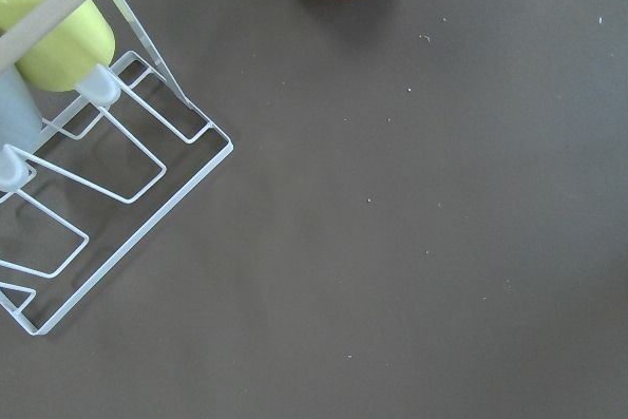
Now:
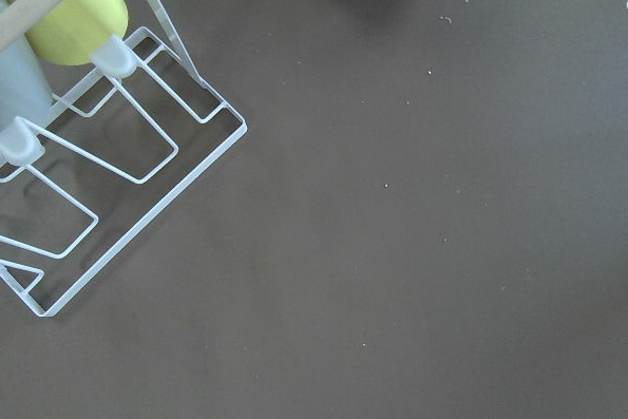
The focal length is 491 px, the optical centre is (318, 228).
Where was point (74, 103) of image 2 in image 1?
[64, 127]
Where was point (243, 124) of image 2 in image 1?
[229, 142]
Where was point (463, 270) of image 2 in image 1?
[446, 281]
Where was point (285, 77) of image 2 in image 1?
[269, 97]
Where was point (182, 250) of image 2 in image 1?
[171, 267]
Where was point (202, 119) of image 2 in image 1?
[188, 139]
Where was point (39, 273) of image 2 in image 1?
[31, 293]
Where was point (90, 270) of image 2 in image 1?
[81, 289]
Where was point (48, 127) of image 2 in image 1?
[37, 151]
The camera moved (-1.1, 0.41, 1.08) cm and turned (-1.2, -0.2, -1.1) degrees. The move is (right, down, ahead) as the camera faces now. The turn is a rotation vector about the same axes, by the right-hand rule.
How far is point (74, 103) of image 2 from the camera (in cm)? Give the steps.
Match in image 1: (64, 127)
Lens distortion: small
With the camera's turn undone = (64, 127) rotated by (1.2, 0.2, 1.1) degrees = (67, 112)
Parallax in y = 112 − 103 = 9 px, too small to triangulate
Depth by eye ≈ 42.9 cm
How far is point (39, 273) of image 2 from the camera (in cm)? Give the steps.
Match in image 1: (31, 293)
Lens distortion: small
With the camera's turn undone = (31, 293) rotated by (1.2, 0.2, 1.1) degrees = (33, 277)
Parallax in x = 33 − 39 = -6 px, too small to triangulate
Depth by eye ≈ 40.1 cm
